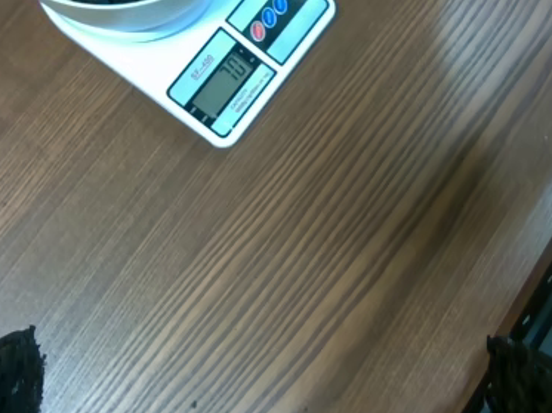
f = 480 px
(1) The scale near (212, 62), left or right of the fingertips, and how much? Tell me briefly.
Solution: From here, 0.047 m left.
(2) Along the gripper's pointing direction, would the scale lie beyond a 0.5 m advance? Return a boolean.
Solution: false
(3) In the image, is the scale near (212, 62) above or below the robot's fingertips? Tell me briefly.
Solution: In the image, the scale near (212, 62) is above the robot's fingertips.
